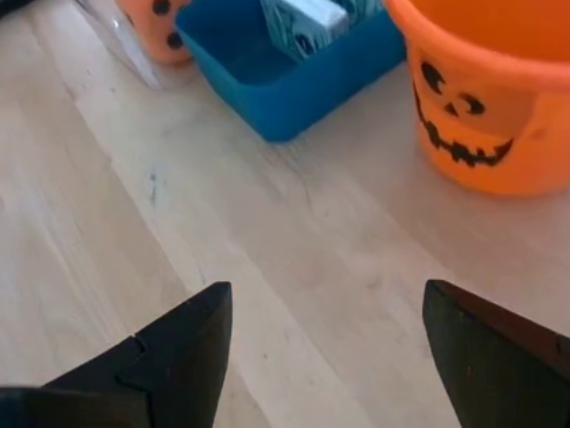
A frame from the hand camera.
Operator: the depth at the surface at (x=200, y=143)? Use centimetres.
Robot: 35.7
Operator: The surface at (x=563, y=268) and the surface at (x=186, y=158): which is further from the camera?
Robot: surface at (x=186, y=158)
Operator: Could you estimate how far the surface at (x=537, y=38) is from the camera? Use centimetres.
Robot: 29.6
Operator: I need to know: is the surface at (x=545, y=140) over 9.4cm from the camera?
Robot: yes
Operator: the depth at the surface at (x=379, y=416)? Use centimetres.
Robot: 23.2
